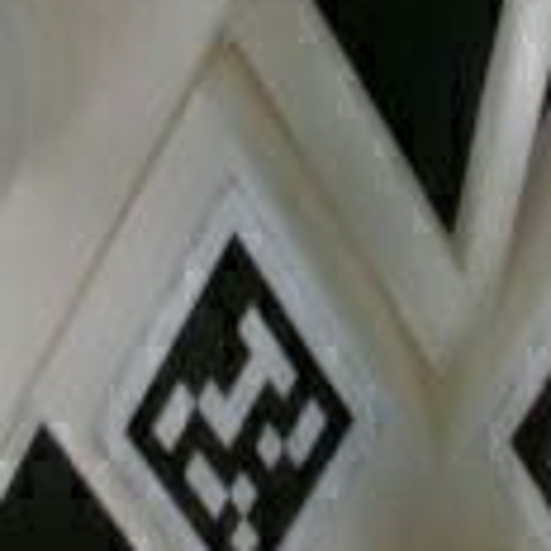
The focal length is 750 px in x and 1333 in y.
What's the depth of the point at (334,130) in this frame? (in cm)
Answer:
8.5 centimetres
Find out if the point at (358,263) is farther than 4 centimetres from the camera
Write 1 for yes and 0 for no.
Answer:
1
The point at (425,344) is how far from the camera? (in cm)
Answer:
8.8 centimetres
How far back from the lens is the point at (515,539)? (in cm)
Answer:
8.3 centimetres
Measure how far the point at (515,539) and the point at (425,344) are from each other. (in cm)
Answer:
1.6 centimetres
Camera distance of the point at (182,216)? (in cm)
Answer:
8.1 centimetres
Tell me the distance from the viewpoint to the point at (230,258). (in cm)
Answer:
8.1 centimetres
